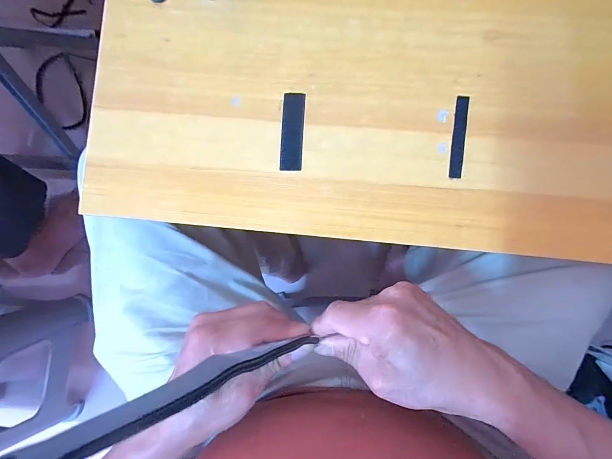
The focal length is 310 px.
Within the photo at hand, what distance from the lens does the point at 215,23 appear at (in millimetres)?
290

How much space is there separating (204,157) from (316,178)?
104 millimetres

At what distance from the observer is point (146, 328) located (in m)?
0.317

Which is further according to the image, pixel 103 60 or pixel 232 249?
pixel 232 249

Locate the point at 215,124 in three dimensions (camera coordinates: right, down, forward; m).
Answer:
(-0.082, -0.096, 0.284)

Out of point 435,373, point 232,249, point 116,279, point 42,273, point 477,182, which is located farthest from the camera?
point 42,273

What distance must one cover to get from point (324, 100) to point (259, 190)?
0.100 m

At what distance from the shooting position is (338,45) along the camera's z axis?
11.08 inches

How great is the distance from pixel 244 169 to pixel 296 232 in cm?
7.3

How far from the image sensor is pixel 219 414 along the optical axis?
224mm

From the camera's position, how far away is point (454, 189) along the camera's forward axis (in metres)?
0.264

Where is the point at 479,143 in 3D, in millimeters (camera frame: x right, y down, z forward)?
(150, -74, 269)

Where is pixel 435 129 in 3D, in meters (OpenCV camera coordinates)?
(0.112, -0.086, 0.269)

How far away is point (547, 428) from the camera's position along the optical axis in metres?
0.195

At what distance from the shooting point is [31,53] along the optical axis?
76.8 cm

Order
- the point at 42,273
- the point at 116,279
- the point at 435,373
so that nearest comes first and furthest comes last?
the point at 435,373 < the point at 116,279 < the point at 42,273

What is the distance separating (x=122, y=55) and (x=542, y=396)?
1.427 feet

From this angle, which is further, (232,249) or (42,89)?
(42,89)

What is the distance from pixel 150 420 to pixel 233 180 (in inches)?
7.41

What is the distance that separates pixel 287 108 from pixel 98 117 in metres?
0.174

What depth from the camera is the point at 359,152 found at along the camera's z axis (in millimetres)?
274

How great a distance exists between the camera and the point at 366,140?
0.273 meters

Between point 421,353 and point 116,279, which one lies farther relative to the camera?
point 116,279
